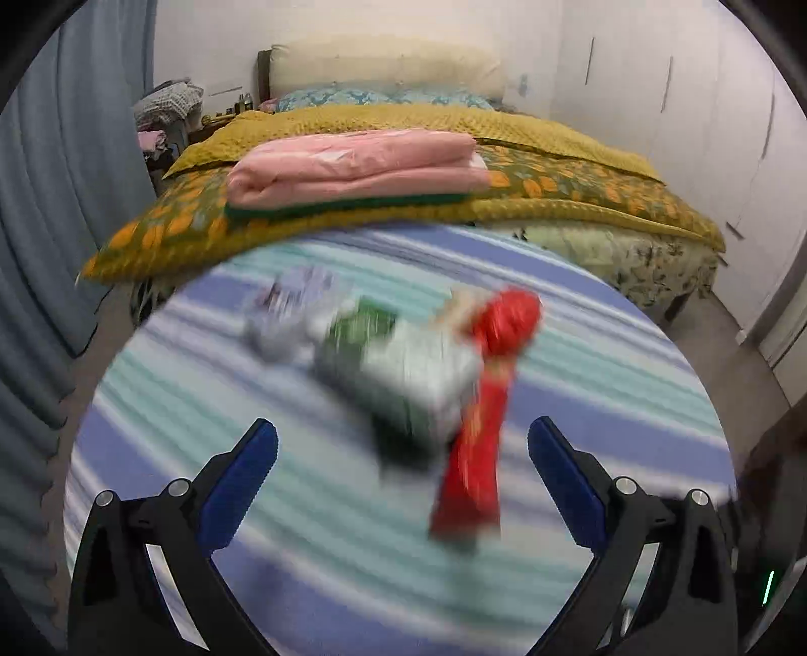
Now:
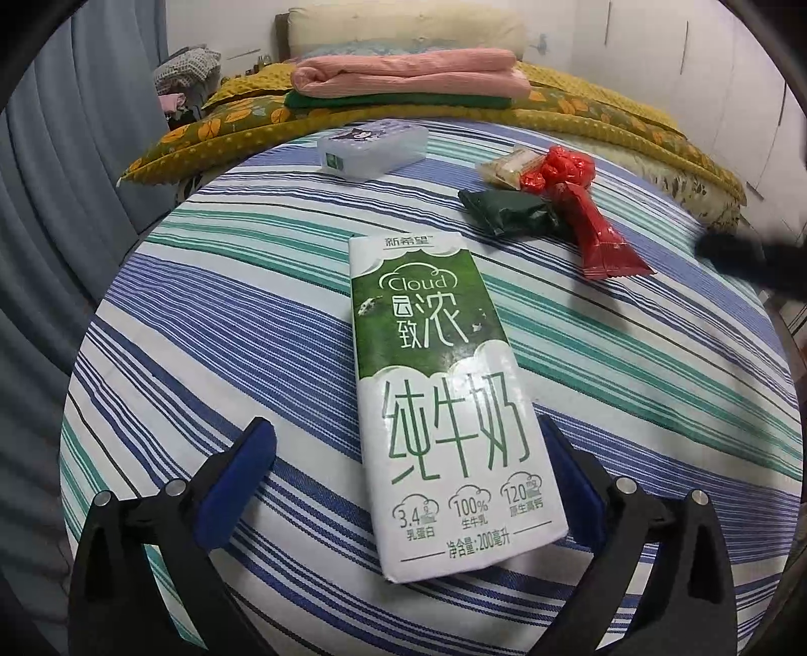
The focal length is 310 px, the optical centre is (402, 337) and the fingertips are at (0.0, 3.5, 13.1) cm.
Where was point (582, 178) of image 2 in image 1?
[520, 344]
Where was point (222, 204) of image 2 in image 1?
[159, 364]
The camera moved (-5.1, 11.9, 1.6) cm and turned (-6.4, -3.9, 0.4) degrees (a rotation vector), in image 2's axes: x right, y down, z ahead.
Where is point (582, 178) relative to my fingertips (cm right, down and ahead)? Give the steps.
In image 1: (520, 344)
Lens distortion: too large to triangulate
Estimated depth ≈ 21.7 cm
Right of the camera ≈ 16.3 cm
Down from the camera ≈ -14.3 cm
Offset = (right, down, depth) - fingertips = (16.3, -14.3, 21.7) - (0.0, 3.5, 13.1) = (16.3, -17.8, 8.6) cm
Would closing now pinch that exact spot? no
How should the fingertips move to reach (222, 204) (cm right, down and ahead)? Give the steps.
In image 1: (159, 364)
Lens distortion: too large to triangulate
Estimated depth ≈ 22.5 cm
Right of the camera ≈ -16.2 cm
Down from the camera ≈ -12.0 cm
Offset = (right, down, depth) - fingertips = (-16.2, -12.0, 22.5) - (0.0, 3.5, 13.1) = (-16.2, -15.5, 9.4) cm
Would closing now pinch that exact spot? no
